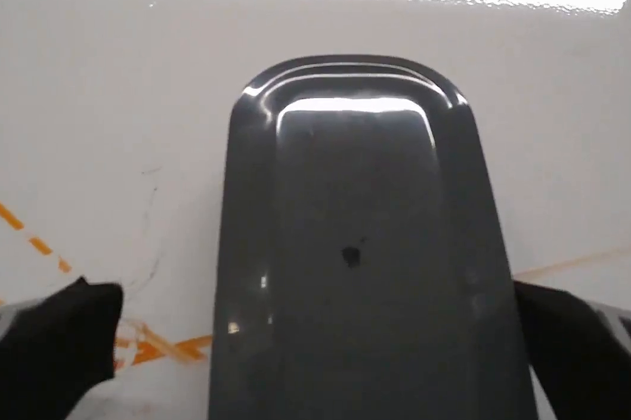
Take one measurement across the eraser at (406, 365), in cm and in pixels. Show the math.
Physical span ≈ 5.4 cm
Opposite edges: (210, 365), (529, 365)
Span in the image = 529 - 210 = 319 px
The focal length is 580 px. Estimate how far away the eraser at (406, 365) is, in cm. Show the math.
Depth = focal length × physical span / span in the image = 580 × 5.4 / 319 = 9.8 cm
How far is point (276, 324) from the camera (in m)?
0.099
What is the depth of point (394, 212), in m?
0.111
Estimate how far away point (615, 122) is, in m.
0.166
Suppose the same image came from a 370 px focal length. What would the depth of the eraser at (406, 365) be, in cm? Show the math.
Depth = focal length × physical span / span in the image = 370 × 5.4 / 319 = 6.3 cm
